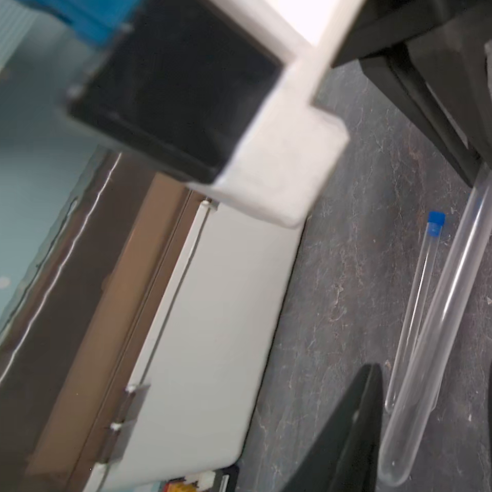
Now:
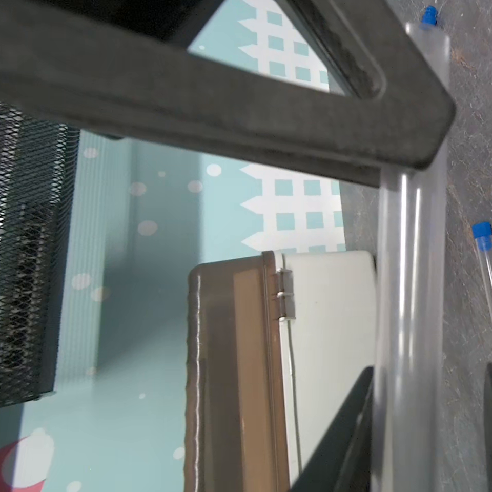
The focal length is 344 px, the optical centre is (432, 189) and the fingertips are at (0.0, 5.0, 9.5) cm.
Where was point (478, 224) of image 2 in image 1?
[434, 213]
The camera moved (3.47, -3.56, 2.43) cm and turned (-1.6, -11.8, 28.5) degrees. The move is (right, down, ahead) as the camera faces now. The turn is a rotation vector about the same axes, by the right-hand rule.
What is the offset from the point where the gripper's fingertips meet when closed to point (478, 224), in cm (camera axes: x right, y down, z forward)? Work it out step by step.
Match in image 1: (434, 213)
Lens distortion: small
Corrected for the turn = (434, 213) rotated by (1.6, 11.8, -28.5) degrees = (512, 183)
Parallax in y = 183 - 224 = -41 px
Pixels from centre = 183 - 189 = -6 px
Depth = (focal length · move down - pixels from centre · move ahead) / parallax = (344 · (-3.56) - (-6) · 2.43) / (-41) = (-1224.64 - (-14.58)) / (-41) = -1210.06 / (-41) = 29.5 cm
Right of the camera ≈ 3.9 cm
Down from the camera ≈ 2.8 cm
Offset = (right, down, depth) - fingertips = (3.9, 2.8, 29.5) - (0.0, 5.0, 9.5) = (3.9, -2.2, 20.0) cm
Would the fingertips close on that exact spot? no
